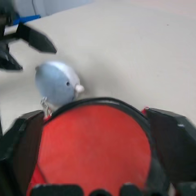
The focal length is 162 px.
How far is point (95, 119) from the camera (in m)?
0.23
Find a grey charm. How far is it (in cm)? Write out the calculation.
Position in the image: (57, 83)
Opposite edges: (47, 62), (68, 102)
Apparent size = √((68 - 47)² + (102 - 62)²) = 45 px
True size ≈ 7.2 cm
Depth = focal length · true size / apparent size = 162 · 7.2 / 45 = 25.9 cm
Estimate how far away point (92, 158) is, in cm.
19.1
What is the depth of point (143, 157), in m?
0.18
